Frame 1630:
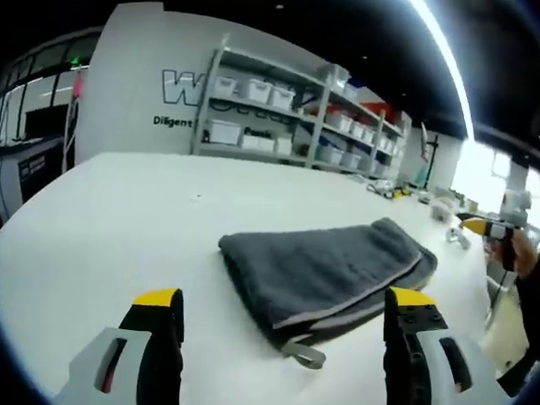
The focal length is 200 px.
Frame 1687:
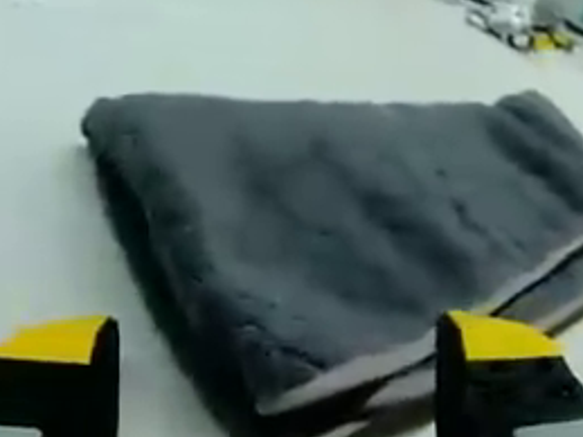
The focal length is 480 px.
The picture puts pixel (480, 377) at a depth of 3.5 inches.
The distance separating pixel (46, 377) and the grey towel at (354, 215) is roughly 5.2 inches.
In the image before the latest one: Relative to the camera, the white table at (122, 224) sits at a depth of 9.9 inches.
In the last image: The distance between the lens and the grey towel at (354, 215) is 7.3 inches.
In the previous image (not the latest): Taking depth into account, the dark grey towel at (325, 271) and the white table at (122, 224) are 12.2 inches apart.
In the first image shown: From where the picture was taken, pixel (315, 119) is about 96.1 inches away.
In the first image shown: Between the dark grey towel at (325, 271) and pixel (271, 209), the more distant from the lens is pixel (271, 209).
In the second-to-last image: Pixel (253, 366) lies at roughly 4.5 inches from the camera.
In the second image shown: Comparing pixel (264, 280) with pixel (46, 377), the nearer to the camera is pixel (46, 377).
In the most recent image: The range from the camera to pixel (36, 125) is 8.0 inches.
